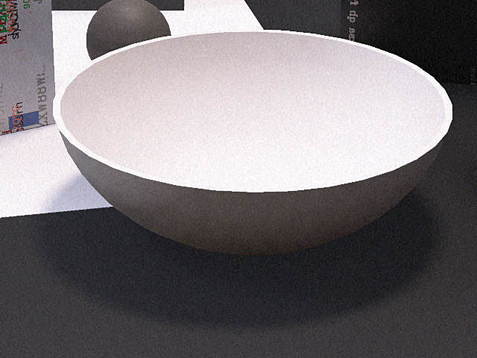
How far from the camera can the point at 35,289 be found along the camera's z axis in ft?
2.202

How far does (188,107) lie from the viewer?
2.536ft

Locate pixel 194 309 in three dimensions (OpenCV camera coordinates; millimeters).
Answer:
(-17, 50, 659)

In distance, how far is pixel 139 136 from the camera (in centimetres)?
75.4

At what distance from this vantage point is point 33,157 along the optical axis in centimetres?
77.8

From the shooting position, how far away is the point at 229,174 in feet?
2.477

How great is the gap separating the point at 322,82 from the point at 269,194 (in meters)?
0.150

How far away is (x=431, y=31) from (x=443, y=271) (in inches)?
7.77

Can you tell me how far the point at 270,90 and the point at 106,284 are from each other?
0.149 metres

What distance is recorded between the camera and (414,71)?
74.1 centimetres

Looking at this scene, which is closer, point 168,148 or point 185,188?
point 185,188

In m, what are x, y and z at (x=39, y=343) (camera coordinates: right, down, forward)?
(-0.074, 0.061, 0.635)

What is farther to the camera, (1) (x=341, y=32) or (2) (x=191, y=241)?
(1) (x=341, y=32)

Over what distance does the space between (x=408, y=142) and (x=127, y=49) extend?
0.133 m

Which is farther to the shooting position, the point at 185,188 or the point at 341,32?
the point at 341,32

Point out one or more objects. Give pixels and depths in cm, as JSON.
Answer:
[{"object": "bowl", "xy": [252, 136], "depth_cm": 77.3}]

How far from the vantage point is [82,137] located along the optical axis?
2.364ft

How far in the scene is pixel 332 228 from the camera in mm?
662
